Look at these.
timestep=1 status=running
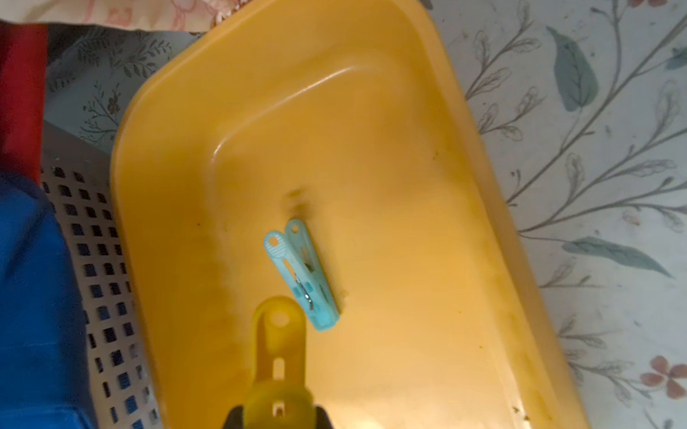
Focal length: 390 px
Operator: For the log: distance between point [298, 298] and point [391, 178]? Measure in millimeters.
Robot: 74mm
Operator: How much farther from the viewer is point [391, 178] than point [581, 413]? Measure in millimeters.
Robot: 76mm
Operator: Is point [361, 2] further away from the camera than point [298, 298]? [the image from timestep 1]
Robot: no
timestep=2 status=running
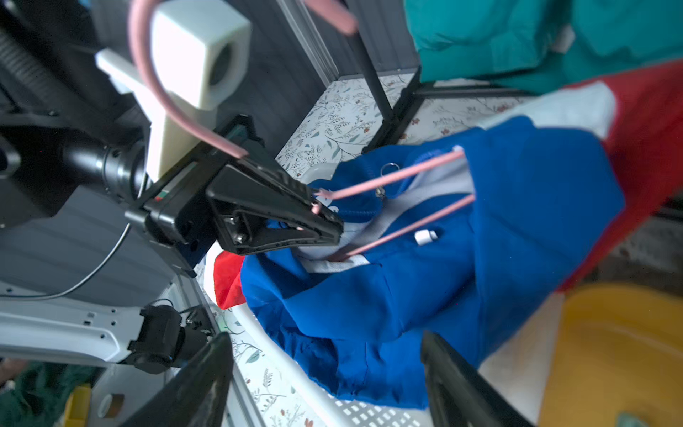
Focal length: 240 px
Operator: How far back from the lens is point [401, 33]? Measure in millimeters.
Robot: 578mm
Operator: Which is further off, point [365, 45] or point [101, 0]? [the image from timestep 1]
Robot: point [365, 45]
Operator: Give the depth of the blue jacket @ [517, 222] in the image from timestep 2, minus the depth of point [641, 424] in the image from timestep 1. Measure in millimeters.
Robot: -50mm
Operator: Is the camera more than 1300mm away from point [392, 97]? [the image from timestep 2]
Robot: no
